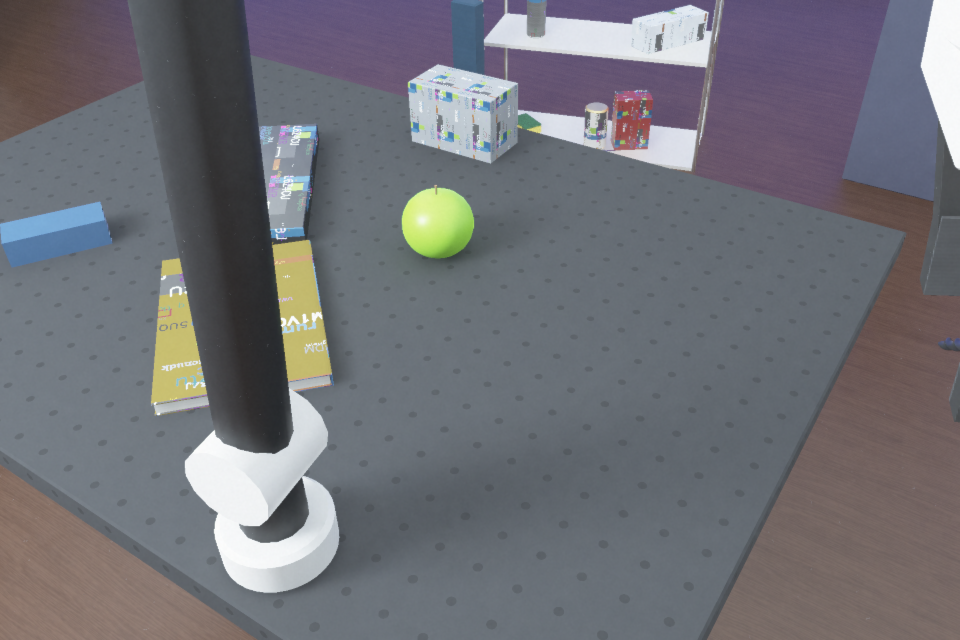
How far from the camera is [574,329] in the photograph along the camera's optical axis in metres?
0.82

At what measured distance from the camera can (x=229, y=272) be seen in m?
0.44

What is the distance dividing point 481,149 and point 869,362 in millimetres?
1133

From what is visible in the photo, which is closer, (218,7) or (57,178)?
(218,7)

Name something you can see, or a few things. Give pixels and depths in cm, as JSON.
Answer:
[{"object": "box", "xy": [464, 112], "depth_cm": 105.4}]

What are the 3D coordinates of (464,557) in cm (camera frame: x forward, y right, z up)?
(61.7, -1.1, -16.8)

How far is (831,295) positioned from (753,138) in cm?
189.6

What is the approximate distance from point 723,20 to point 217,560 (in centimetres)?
329.5

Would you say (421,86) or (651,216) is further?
(421,86)

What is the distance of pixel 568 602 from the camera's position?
1.926ft

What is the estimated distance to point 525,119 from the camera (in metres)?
2.65

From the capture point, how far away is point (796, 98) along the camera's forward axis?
2828 mm

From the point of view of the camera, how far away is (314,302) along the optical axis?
32.88 inches

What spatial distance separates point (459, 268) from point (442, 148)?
0.27 m

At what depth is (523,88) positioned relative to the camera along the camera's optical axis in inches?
115.27

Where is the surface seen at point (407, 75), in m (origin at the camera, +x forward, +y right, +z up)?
(3.032, -0.253, 0.852)

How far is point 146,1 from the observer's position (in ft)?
1.17

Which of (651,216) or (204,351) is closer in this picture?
(204,351)
